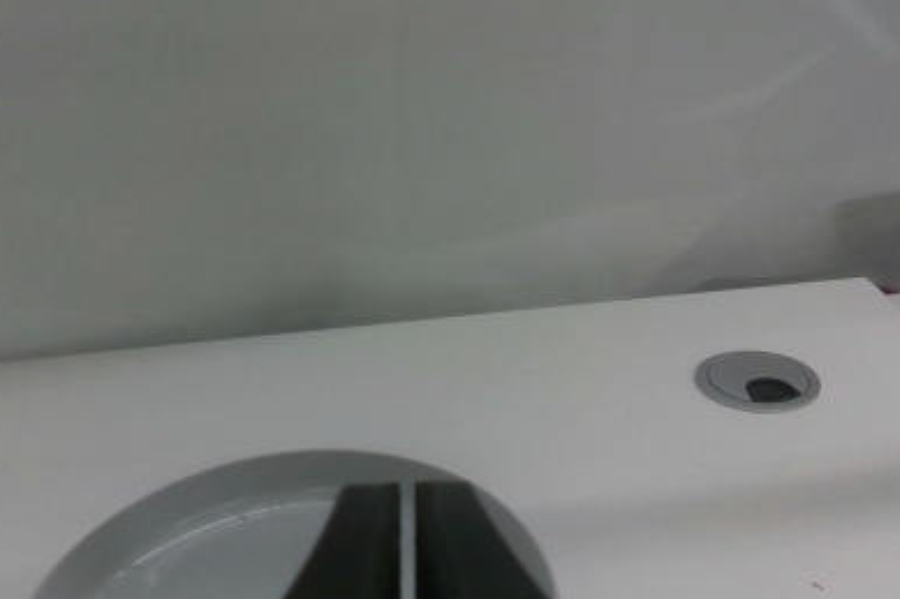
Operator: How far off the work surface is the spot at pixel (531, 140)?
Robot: about 0.092 m
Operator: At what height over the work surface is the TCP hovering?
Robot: about 0.185 m
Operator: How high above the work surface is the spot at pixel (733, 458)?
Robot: about 0.000 m
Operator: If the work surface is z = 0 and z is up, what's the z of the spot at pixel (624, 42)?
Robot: about 0.144 m
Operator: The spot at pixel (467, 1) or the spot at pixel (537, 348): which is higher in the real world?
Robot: the spot at pixel (467, 1)
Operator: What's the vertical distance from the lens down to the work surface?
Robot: about 0.260 m
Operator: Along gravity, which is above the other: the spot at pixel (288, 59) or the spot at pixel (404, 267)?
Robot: the spot at pixel (288, 59)
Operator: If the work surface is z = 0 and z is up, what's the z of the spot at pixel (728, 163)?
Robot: about 0.063 m
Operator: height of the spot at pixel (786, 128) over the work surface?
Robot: about 0.080 m
